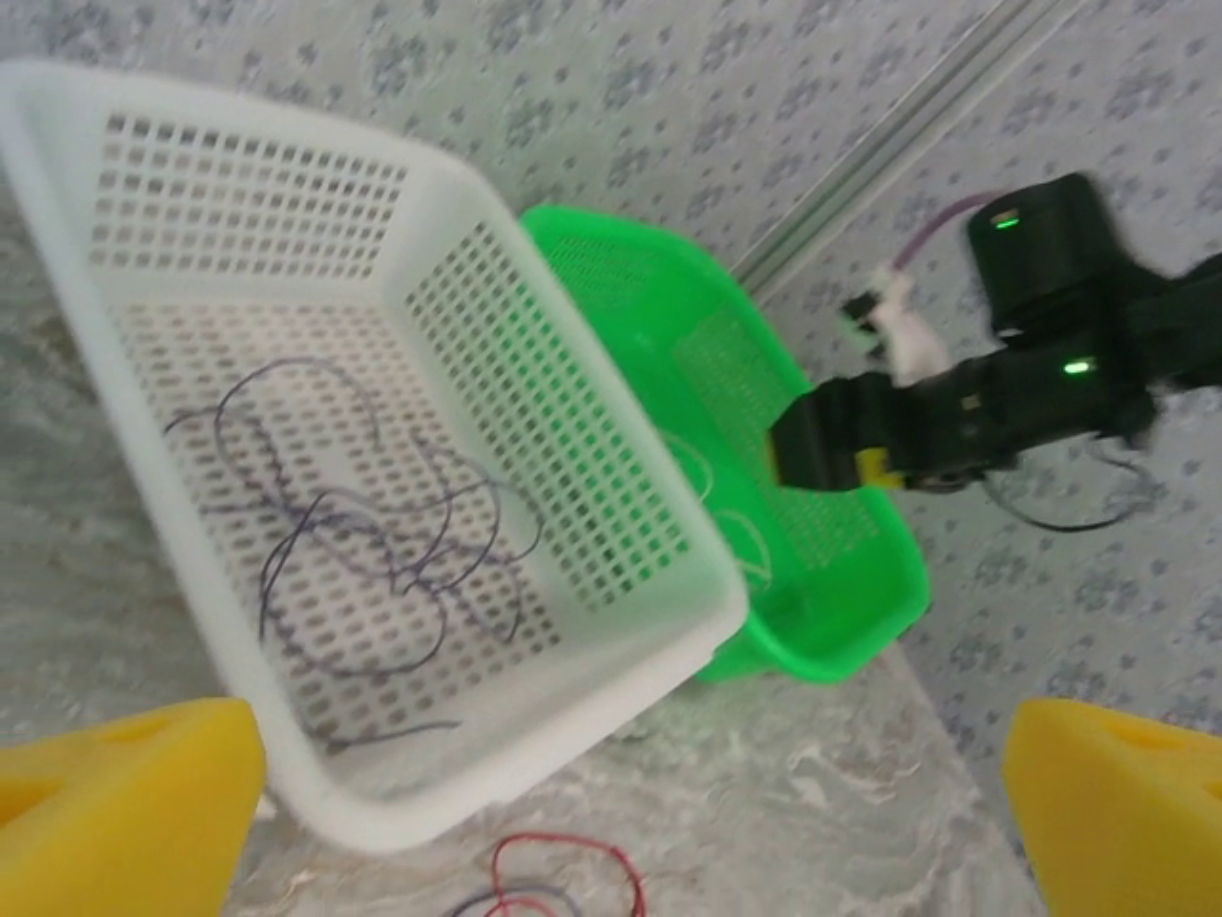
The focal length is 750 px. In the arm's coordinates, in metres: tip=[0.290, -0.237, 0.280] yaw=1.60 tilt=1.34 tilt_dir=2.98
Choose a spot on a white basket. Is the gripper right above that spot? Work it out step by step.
White basket: at (222, 234)
Going straight down, the gripper lands: below the image
Error right in the image ≈ -0.116 m
Error up in the image ≈ 0.333 m
Image right, in the arm's axes = (cos(yaw), sin(yaw)) = (cos(1.60), sin(1.60)) = (-0.029, 1.000)
Image up, in the arm's axes = (-sin(yaw), cos(yaw)) = (-1.000, -0.029)
Move = error right · image right + error up · image up = -0.116 · (-0.029, 1.000) + 0.333 · (-1.000, -0.029) = (-0.330, -0.126) m
Target = tip + move = (0.290, -0.237) + (-0.330, -0.126) = (-0.040, -0.363) m
Length of the move = √((-0.330)² + (-0.126)²) = 0.353 m
Lined up (within 0.02 m)? 0.353 ≥ 0.02, so no
